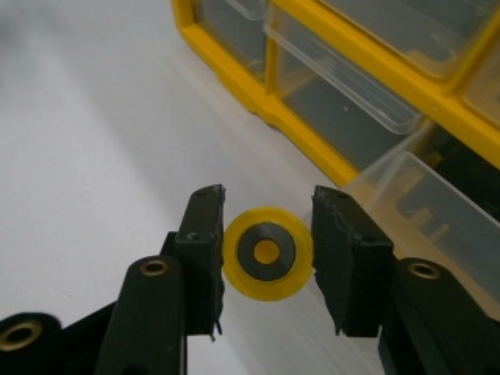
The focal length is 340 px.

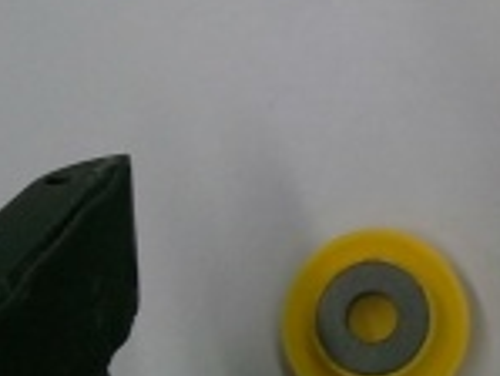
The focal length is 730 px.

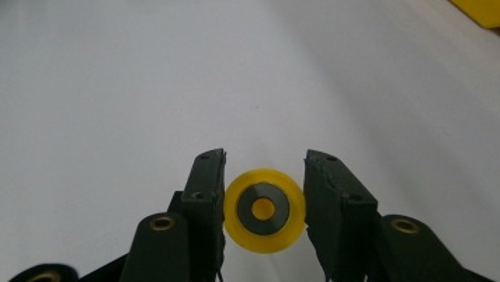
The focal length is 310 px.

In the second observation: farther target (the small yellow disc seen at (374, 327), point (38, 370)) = small yellow disc seen at (374, 327)
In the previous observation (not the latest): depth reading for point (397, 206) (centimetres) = 13
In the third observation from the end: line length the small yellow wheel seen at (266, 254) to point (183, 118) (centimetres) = 24
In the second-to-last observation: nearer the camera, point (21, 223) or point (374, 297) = point (21, 223)
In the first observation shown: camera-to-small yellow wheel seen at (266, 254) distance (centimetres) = 9
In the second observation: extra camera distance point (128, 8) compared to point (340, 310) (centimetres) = 4
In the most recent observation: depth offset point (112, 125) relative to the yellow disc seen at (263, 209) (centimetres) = 10
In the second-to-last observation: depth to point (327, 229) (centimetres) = 13
